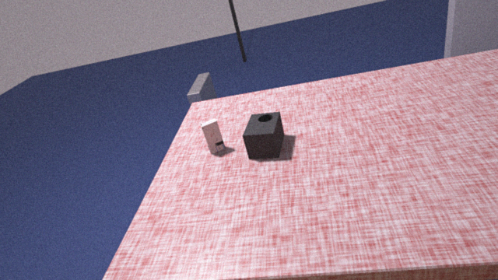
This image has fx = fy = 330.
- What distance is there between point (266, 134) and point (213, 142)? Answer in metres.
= 0.125
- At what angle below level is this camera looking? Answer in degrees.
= 31
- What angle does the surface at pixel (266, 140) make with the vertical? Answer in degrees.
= 0
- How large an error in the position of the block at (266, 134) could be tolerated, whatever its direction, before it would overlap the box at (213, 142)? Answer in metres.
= 0.058
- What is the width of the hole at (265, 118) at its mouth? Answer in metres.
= 0.029
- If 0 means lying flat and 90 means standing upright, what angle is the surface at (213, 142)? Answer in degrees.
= 90
